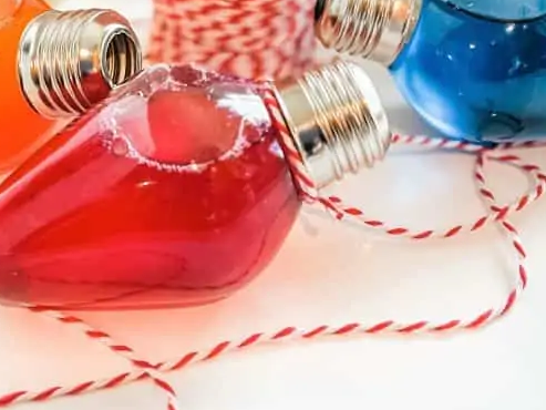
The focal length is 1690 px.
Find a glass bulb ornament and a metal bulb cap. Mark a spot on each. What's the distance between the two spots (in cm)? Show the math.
Glass bulb ornament: pixel (170, 188), depth ≈ 42.7 cm
Metal bulb cap: pixel (335, 120), depth ≈ 43.5 cm
Difference in the image plane ≈ 4.5 cm
Depth difference = 43.5 - 42.7 = 0.8 cm
Total distance = sqrt(difference in the image plane^2 + depth difference^2) = sqrt(4.5^2 + 0.8^2) = 4.6 cm
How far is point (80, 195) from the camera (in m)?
0.429
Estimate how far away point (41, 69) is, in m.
0.456
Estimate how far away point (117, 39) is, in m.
0.467
